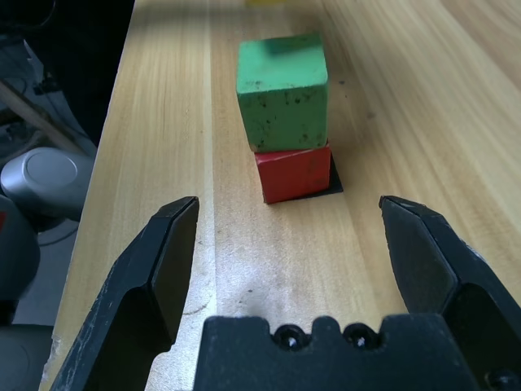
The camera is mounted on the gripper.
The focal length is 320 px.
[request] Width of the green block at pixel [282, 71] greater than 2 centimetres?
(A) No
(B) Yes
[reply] B
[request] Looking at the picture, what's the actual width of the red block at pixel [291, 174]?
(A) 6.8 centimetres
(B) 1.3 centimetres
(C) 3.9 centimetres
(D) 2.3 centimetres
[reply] C
